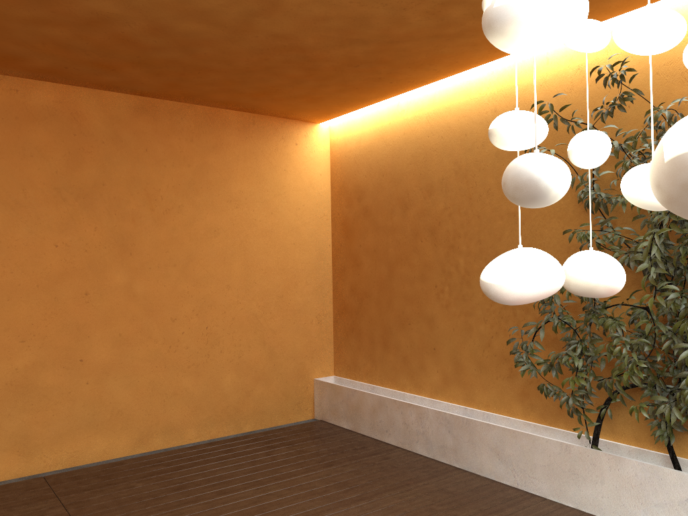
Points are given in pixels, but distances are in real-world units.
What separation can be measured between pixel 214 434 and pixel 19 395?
1.65 meters

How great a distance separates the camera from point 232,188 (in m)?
5.53

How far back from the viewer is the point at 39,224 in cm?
456

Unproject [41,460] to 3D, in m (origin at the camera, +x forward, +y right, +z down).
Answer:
(4.53, -2.30, 1.54)

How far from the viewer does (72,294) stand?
4686mm

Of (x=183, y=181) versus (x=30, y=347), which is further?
(x=183, y=181)

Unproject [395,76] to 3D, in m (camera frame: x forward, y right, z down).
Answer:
(4.65, 0.40, -1.41)

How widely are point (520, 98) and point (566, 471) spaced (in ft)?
8.37

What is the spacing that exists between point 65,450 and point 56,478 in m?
0.28

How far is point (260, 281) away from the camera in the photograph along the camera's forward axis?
568 centimetres

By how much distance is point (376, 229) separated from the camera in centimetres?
559

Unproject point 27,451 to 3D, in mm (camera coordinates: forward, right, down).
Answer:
(4477, -2375, 1456)

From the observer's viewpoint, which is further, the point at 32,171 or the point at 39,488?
the point at 32,171

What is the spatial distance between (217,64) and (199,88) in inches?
24.0

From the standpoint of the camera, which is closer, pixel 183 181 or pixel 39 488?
pixel 39 488

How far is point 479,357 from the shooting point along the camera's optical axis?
461cm

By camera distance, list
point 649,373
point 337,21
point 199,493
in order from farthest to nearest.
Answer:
point 199,493, point 337,21, point 649,373

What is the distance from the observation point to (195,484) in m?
4.20

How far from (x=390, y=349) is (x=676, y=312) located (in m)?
2.83

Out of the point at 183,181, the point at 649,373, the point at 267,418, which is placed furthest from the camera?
the point at 267,418

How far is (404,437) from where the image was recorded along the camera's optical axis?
16.2 feet

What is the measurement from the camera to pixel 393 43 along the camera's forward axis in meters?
3.94

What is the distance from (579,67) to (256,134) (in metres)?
2.97
